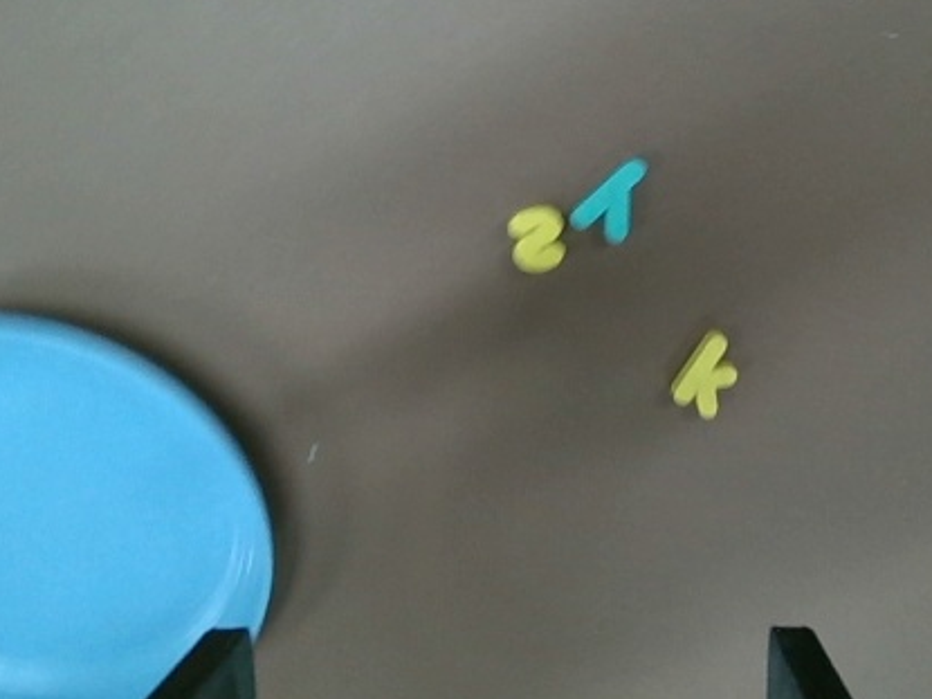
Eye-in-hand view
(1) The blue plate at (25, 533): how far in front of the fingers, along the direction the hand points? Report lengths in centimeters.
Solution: 19.0
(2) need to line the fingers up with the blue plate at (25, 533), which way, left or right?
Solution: left
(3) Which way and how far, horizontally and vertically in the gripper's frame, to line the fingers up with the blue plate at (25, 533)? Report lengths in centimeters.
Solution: left: 21.5 and down: 4.4
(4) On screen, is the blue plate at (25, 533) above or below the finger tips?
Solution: above
